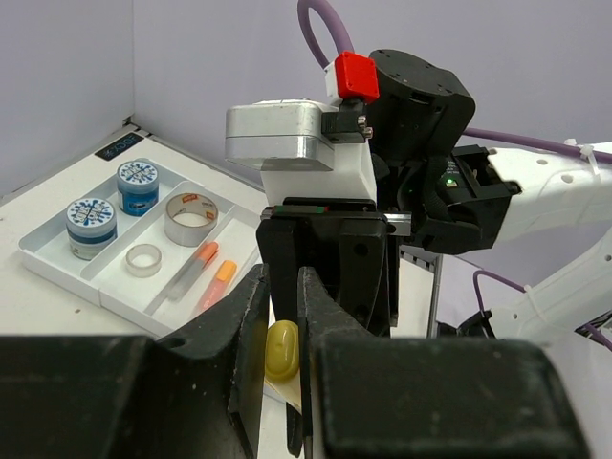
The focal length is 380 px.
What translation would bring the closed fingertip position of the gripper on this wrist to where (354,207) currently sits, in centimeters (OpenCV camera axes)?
(3.4, -3.0, 4.3)

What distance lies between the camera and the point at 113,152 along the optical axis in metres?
0.73

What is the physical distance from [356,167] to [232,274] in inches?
17.27

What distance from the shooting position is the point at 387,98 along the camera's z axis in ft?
0.70

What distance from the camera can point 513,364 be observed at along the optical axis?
0.106 ft

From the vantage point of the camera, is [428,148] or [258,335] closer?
[258,335]

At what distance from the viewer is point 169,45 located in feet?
2.36

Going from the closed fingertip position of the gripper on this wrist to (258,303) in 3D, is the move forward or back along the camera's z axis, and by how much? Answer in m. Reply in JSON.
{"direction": "back", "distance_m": 0.044}

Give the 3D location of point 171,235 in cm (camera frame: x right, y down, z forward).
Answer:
(-20.7, 0.4, 61.1)

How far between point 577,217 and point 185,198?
0.54 meters

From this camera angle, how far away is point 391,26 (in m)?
0.58

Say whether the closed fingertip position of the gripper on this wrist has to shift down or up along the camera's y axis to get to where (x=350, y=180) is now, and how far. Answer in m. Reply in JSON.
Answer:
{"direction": "up", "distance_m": 0.042}

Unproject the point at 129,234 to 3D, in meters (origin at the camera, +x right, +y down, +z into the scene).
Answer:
(-0.260, 0.003, 0.574)

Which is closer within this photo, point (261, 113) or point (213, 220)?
point (261, 113)

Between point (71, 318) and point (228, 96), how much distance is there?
0.49m

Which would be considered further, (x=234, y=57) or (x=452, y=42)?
(x=234, y=57)

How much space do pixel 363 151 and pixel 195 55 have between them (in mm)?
656

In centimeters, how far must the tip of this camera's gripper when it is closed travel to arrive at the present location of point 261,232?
4.6

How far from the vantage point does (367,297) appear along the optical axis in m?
0.18

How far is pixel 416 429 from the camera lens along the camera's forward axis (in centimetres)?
2.9

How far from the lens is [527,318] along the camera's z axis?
459mm

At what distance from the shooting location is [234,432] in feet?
0.24

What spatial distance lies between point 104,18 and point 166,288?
497 mm

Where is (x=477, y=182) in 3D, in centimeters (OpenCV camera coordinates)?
(13.7, -3.9, 28.6)

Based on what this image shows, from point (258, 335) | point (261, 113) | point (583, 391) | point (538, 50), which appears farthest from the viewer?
point (583, 391)

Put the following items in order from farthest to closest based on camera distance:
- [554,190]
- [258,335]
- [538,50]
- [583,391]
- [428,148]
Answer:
[583,391], [538,50], [554,190], [428,148], [258,335]

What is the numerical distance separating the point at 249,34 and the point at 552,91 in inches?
19.61
